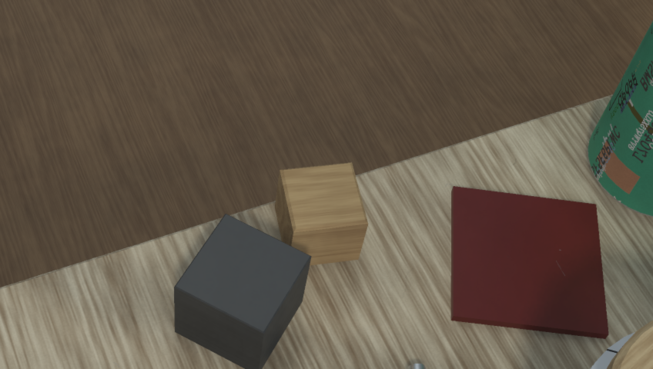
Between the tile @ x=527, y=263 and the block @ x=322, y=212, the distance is 4 in.
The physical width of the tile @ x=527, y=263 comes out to 3 in.
